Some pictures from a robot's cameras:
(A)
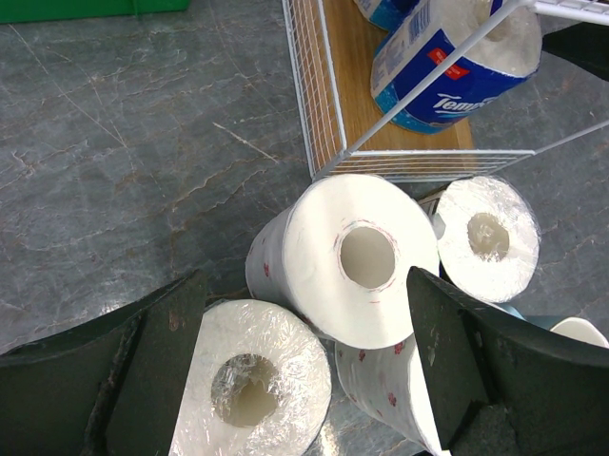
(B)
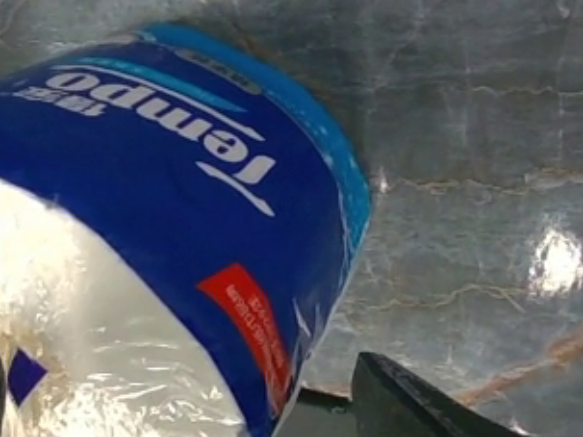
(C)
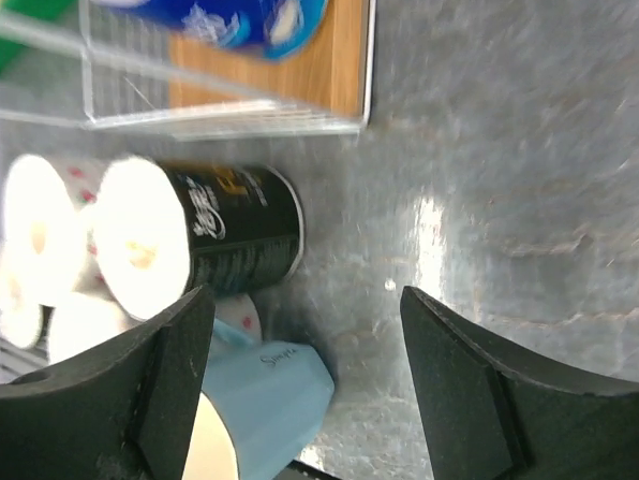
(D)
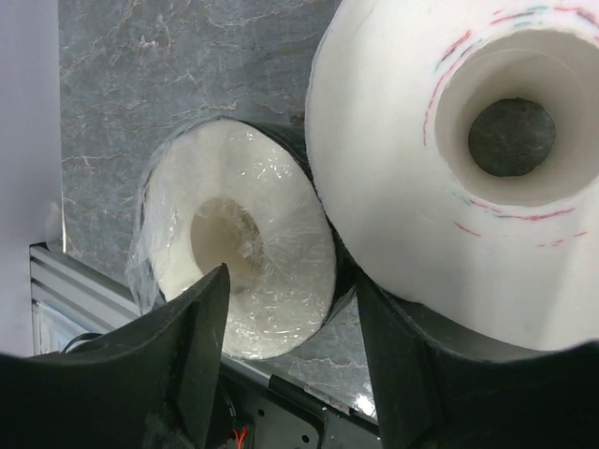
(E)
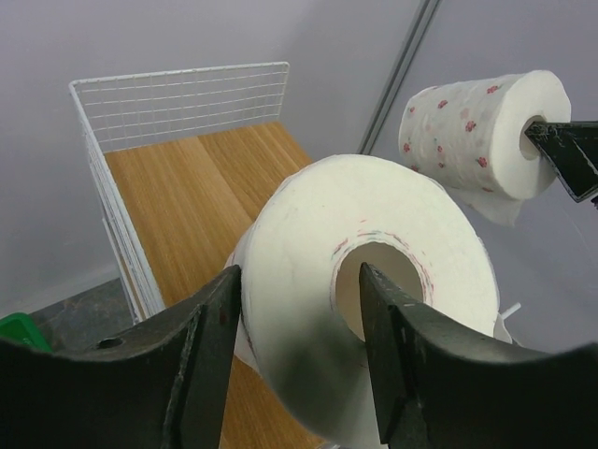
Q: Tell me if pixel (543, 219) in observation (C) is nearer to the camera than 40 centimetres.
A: yes
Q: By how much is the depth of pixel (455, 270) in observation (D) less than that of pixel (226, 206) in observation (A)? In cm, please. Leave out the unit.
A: 22.9
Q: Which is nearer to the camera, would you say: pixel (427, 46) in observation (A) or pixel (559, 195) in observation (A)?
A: pixel (427, 46) in observation (A)
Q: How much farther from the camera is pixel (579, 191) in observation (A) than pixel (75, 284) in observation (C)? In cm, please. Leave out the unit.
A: 19.0
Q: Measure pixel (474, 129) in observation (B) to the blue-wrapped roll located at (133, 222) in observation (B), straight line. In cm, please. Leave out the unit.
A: 11.6
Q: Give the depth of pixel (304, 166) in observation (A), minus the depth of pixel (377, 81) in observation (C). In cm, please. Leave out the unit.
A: 9.1
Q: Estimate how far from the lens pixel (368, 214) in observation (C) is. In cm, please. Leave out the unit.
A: 27.5
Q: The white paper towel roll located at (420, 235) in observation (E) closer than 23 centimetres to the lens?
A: yes
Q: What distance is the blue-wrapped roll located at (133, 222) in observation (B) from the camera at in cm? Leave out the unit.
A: 12.6
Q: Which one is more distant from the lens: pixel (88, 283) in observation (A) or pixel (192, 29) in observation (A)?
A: pixel (192, 29) in observation (A)
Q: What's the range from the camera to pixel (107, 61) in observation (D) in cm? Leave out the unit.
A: 32.4
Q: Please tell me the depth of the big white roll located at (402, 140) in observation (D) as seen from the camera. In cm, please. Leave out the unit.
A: 9.6
